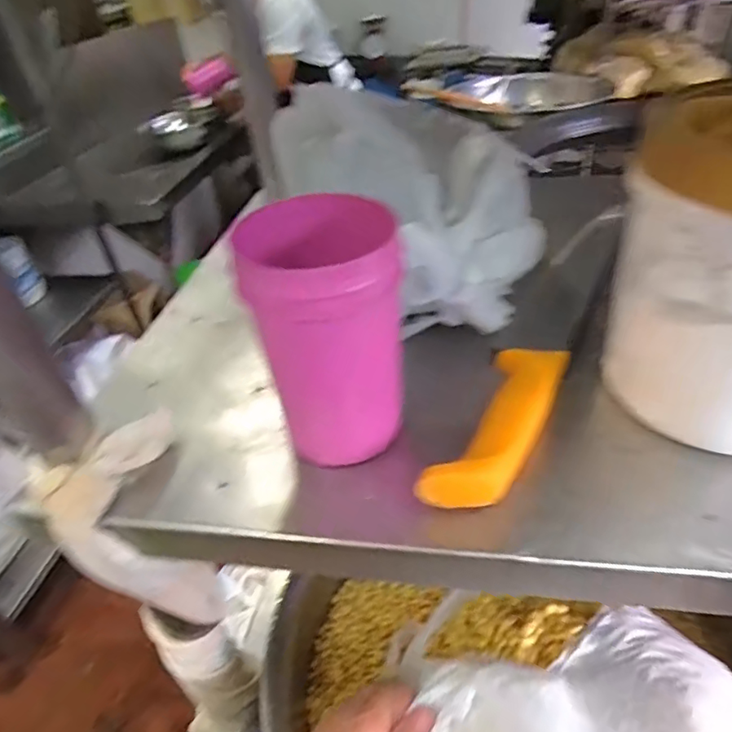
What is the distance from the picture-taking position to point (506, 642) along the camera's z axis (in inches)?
16.44

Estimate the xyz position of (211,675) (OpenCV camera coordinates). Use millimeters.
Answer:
(-142, 284, 488)

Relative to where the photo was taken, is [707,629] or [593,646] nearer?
[593,646]

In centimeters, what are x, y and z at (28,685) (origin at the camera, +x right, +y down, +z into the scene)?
(-87.9, 83.2, 138.6)

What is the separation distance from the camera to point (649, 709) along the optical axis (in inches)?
13.59

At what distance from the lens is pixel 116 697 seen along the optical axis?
1.30 meters

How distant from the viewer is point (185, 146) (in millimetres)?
2245

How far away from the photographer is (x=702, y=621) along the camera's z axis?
568mm

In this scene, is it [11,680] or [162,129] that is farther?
[162,129]

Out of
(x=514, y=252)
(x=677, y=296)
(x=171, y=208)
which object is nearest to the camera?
(x=677, y=296)

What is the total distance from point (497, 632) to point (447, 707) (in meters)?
0.08

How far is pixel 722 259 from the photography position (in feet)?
0.77

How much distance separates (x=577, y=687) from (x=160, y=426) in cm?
33.0

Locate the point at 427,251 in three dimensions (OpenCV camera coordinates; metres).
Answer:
(0.041, -0.076, 0.353)

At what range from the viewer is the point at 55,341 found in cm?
162.5

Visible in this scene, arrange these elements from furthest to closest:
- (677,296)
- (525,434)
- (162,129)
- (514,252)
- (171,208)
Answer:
(162,129) → (171,208) → (514,252) → (525,434) → (677,296)

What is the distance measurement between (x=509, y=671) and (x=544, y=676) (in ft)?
0.08

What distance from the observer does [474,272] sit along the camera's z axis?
349 millimetres

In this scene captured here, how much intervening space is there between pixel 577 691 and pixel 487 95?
2.39 metres

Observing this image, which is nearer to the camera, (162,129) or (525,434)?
(525,434)

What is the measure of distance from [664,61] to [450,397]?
258.9 cm

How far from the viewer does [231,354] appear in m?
0.48

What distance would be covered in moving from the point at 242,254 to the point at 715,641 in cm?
62.4
